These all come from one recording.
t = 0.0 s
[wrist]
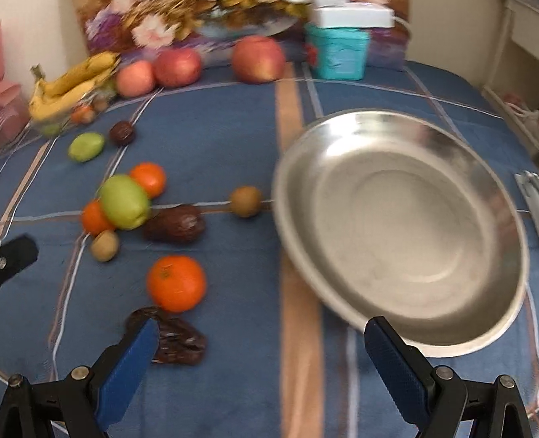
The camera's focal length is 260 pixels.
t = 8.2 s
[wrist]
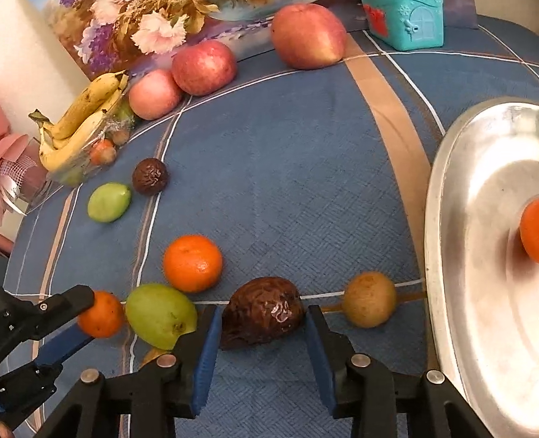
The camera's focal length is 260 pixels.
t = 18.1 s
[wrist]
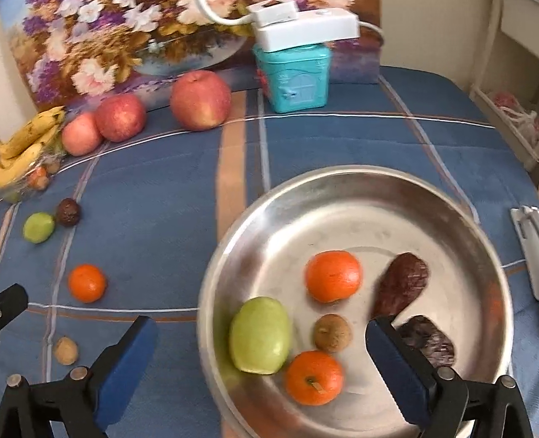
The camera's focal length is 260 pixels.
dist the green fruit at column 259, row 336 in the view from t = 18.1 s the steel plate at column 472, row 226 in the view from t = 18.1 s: 185 millimetres
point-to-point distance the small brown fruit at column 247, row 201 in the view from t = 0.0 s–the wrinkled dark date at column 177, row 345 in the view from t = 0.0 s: 112 millimetres
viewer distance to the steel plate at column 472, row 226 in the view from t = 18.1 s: 164 millimetres
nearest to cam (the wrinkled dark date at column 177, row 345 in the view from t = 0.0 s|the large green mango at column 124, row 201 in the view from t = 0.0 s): the wrinkled dark date
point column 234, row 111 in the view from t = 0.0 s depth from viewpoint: 290 millimetres
